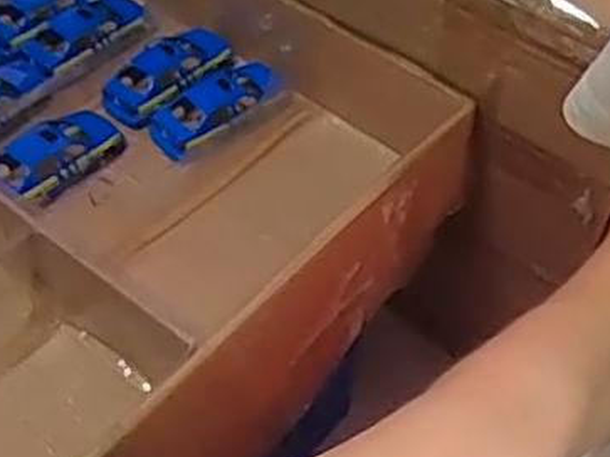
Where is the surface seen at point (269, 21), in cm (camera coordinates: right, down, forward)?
(-3.2, -18.5, 84.0)

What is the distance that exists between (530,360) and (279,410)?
49.2cm

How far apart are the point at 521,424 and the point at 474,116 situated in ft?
1.829

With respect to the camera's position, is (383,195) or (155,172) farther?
(155,172)

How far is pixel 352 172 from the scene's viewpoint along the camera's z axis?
811mm

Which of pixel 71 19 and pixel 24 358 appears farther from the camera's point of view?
pixel 71 19

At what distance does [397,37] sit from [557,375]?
0.570m

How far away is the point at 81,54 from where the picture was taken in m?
0.836

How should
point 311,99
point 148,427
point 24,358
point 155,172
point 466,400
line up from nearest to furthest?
point 466,400, point 148,427, point 24,358, point 155,172, point 311,99

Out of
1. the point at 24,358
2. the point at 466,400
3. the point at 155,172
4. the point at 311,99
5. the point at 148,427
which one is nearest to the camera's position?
the point at 466,400

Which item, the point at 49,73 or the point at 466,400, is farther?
the point at 49,73

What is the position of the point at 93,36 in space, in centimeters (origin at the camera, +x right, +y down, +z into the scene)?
(-19.1, -17.4, 84.8)

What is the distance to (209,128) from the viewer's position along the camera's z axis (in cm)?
78.9

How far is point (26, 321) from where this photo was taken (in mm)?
653

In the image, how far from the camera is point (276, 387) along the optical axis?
684mm

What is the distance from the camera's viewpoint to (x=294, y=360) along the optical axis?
0.684 meters

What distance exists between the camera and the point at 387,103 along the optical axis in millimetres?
795

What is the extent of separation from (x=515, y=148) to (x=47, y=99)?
38.9 cm

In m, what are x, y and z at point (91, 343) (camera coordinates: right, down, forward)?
(-0.151, 0.081, 0.667)

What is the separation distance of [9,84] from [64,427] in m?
0.333

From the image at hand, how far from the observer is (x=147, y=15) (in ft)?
2.806

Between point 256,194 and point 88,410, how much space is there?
23.7 centimetres

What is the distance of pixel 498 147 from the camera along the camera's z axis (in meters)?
0.777
